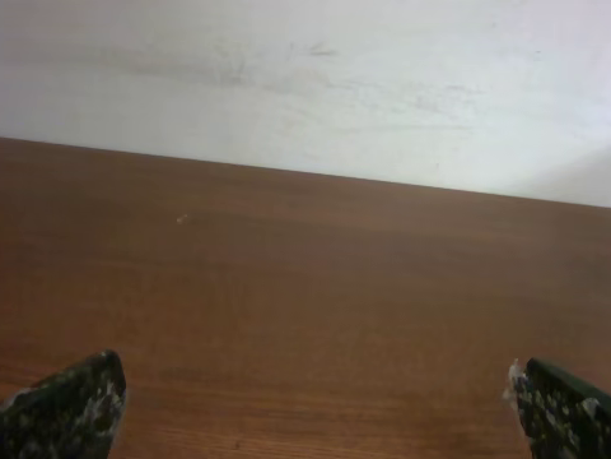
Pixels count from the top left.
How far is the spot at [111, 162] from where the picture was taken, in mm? 605 mm.
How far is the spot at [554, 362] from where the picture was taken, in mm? 326 mm.
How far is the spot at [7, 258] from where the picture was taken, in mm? 397 mm.
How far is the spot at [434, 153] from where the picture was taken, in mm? 597 mm.
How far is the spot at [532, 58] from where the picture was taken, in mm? 517 mm.
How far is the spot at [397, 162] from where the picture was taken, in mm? 610 mm.
